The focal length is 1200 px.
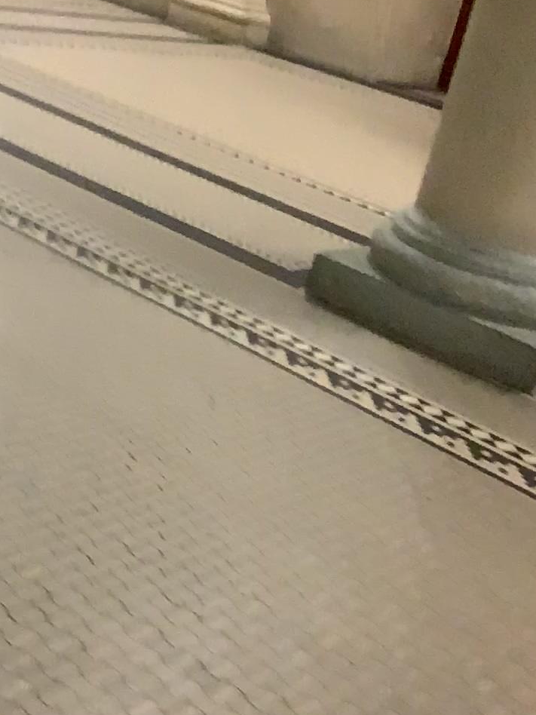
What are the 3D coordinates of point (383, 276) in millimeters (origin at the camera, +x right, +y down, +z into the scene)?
(304, -214, 3248)

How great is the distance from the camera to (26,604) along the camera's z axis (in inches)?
66.3

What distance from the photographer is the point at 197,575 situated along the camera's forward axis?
1.87 metres

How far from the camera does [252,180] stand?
4.50 m

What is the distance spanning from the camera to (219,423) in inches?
95.2

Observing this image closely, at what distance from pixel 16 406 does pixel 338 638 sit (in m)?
0.82

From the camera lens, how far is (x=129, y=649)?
1644mm

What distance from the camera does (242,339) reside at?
2925 mm

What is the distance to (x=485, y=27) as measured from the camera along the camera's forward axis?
3049mm

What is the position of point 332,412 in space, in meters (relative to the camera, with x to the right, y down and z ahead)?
(0.14, 0.12, 2.61)

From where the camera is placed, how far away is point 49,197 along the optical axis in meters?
3.77

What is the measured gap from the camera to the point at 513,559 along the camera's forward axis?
2168mm

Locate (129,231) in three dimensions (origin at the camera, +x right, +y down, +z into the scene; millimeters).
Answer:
(-416, -378, 3599)
